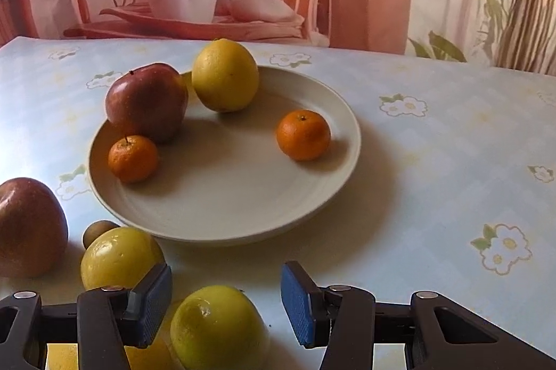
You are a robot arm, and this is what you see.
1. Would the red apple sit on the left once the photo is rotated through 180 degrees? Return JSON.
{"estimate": "no"}
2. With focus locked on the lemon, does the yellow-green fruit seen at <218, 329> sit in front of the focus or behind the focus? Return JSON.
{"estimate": "in front of the focus"}
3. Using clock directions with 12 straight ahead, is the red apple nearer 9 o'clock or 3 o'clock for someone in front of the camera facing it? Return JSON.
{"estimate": "3 o'clock"}
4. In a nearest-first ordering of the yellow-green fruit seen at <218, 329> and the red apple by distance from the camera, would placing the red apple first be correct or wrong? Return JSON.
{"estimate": "wrong"}
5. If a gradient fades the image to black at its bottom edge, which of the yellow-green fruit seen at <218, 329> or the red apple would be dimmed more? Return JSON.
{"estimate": "the yellow-green fruit"}
